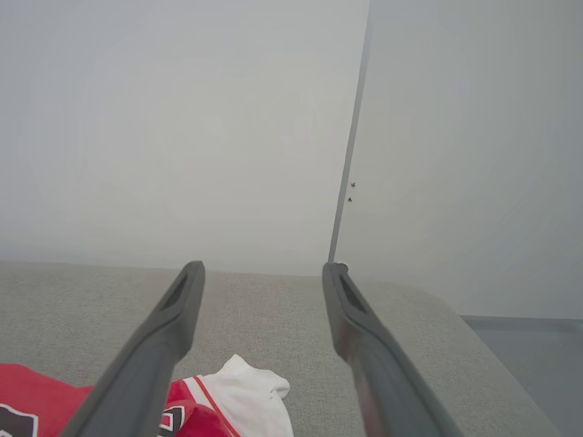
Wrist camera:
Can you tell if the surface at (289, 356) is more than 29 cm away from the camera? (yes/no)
yes

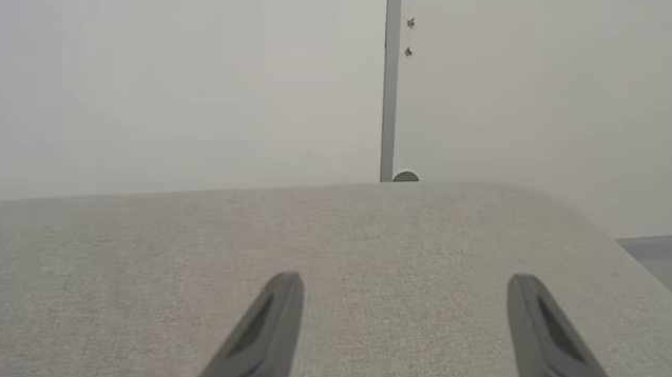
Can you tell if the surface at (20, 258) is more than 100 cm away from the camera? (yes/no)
no

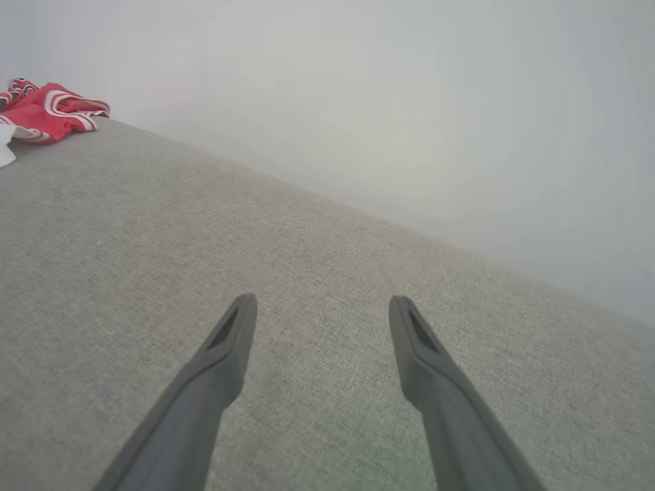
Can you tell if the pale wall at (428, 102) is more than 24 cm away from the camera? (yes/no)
yes

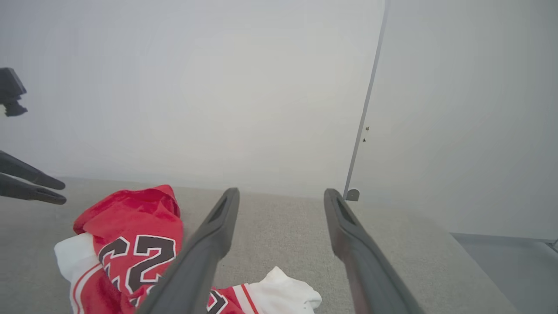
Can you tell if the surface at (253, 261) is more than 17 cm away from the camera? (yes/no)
yes

